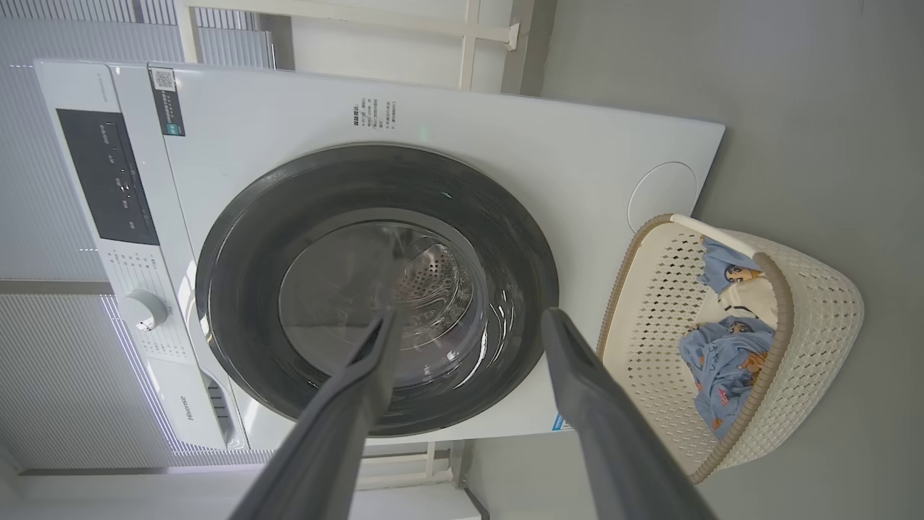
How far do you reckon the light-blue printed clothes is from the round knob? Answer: 688mm
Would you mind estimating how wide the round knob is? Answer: 51mm
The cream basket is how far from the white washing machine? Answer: 336mm
